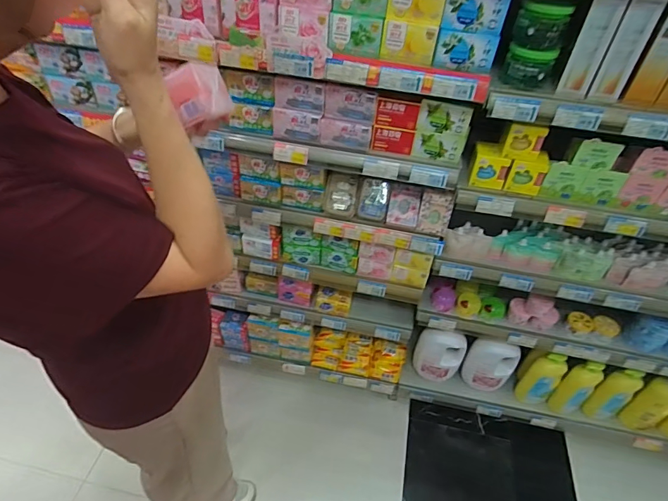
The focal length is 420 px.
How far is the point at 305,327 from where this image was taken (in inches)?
53.03

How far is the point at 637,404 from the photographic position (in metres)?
1.269

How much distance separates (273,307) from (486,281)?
0.652 meters

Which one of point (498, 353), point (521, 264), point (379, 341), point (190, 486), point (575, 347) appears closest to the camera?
point (190, 486)

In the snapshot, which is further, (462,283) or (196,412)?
(462,283)

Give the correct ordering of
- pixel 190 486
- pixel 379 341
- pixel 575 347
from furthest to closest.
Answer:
pixel 379 341 > pixel 575 347 > pixel 190 486

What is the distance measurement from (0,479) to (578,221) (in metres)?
1.952

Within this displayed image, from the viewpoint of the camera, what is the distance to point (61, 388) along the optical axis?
613 millimetres

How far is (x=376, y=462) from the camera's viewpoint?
1453mm

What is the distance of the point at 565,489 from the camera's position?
4.451 feet

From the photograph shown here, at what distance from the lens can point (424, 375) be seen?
1377 millimetres

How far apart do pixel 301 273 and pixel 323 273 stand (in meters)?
0.064

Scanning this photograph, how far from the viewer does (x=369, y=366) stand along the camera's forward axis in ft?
4.622

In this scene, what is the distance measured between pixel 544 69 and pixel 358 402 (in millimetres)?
1192

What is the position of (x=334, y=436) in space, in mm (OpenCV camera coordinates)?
(3, 662, 1482)

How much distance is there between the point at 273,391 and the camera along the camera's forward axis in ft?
4.870

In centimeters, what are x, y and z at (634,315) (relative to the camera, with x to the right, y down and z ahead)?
(78.6, 17.0, 109.0)

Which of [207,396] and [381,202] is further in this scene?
[381,202]

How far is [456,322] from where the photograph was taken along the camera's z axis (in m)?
1.203

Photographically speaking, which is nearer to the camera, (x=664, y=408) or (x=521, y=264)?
(x=521, y=264)

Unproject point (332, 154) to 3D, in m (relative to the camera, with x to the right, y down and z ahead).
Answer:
(-0.004, -0.216, 0.930)

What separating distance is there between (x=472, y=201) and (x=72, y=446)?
172.2 centimetres

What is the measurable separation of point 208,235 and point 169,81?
0.798 ft
